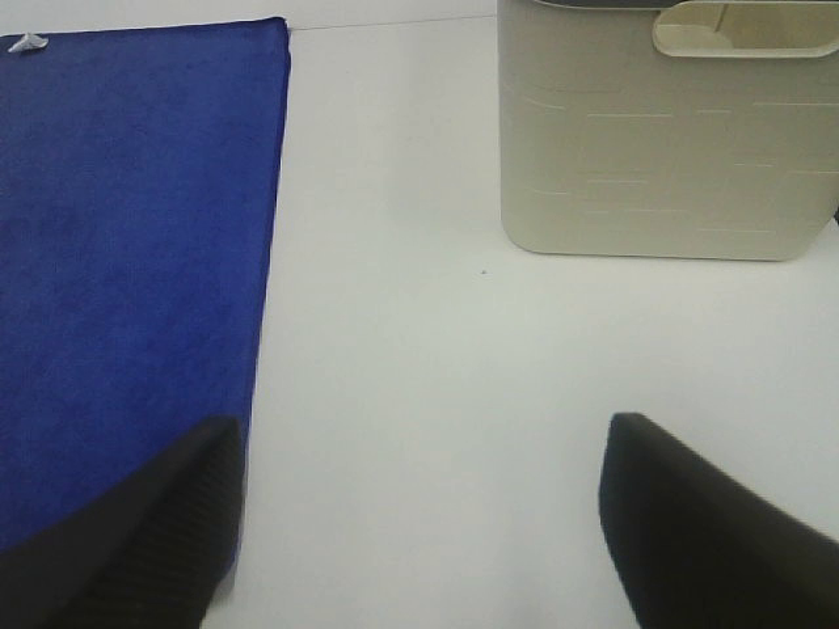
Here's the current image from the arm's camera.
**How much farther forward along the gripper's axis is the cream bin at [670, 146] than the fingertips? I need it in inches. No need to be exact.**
It's 11 in.

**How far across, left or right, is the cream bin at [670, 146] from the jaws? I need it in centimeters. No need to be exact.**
For the cream bin at [670, 146]: 15 cm to the right.

